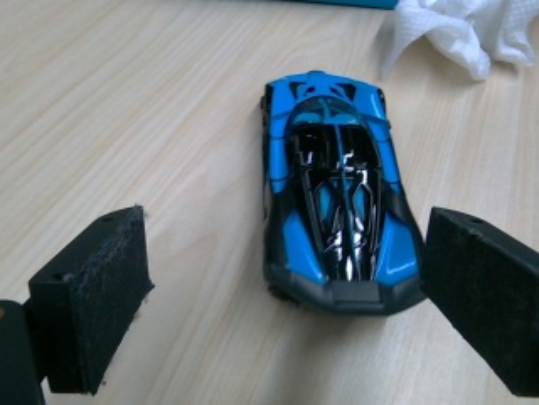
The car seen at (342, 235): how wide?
6.2 cm.
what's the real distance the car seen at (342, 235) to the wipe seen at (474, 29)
19.3 cm.
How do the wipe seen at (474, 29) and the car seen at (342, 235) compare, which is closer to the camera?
The car.
